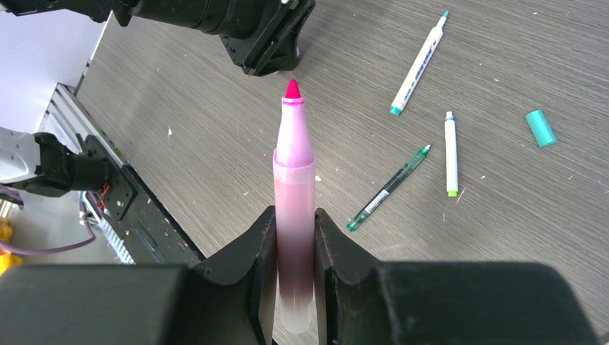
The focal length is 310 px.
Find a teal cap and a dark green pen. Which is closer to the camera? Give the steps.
Teal cap: pixel (536, 118), depth ≈ 26.1 cm
Dark green pen: pixel (404, 172), depth ≈ 31.2 cm
Comparison: 26.1 < 31.2
Answer: teal cap
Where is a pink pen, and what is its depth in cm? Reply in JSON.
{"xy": [292, 156], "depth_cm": 9.9}
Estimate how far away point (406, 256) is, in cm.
31.1
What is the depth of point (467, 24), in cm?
30.1
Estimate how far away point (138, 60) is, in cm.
56.5
